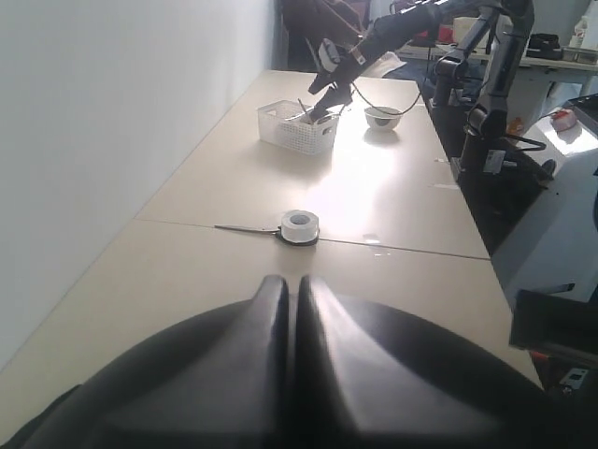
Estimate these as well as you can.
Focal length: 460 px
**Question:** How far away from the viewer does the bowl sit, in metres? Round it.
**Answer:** approx. 1.24 meters

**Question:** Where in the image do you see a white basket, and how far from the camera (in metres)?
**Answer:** <297, 126>, 1.05 meters

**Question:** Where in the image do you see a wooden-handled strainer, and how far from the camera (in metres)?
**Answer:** not in the image

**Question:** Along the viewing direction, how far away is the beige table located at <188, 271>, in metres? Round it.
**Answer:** approx. 0.64 meters

